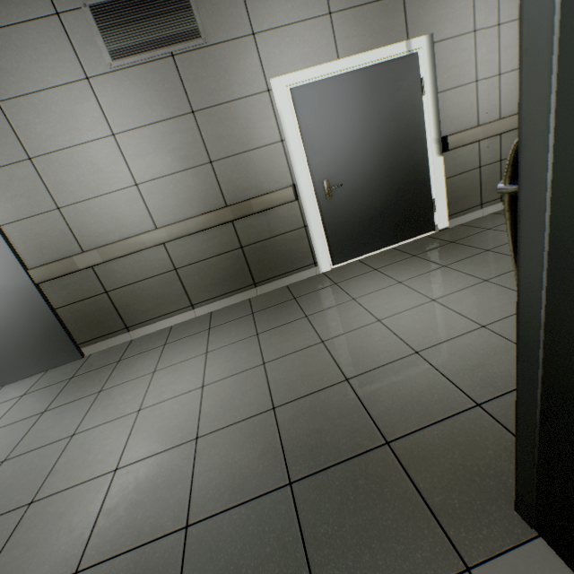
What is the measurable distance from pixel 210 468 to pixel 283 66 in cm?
356

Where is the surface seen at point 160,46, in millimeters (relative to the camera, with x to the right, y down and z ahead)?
(-1194, -2265, 2699)

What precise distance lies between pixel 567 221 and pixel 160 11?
11.8 feet

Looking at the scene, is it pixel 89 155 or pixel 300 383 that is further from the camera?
pixel 89 155

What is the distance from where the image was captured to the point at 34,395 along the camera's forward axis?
2893 millimetres

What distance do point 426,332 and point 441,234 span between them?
223cm

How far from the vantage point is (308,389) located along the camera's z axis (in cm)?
187

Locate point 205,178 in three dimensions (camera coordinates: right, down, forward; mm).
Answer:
(-888, -1183, 3141)

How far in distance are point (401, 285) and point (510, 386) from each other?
142cm

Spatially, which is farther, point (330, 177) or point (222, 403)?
point (330, 177)

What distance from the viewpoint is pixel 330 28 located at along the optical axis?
2.93 metres

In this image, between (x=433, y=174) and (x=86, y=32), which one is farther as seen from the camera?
(x=433, y=174)

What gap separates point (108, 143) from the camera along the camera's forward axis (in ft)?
9.40

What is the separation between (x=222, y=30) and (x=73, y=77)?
57.8 inches

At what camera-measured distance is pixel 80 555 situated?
4.33 feet

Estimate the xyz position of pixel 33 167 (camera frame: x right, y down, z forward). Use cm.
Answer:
(-248, -117, 281)

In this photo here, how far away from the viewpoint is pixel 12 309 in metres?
3.09

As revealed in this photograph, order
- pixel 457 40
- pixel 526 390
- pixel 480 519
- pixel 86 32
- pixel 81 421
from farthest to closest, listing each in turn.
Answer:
pixel 457 40 → pixel 86 32 → pixel 81 421 → pixel 480 519 → pixel 526 390

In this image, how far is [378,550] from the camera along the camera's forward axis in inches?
40.8

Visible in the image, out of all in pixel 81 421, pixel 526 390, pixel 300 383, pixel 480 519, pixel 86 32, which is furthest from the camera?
pixel 86 32

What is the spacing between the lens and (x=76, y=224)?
3.03 meters

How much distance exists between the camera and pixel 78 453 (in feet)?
6.38

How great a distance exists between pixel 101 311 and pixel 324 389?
2.88 meters
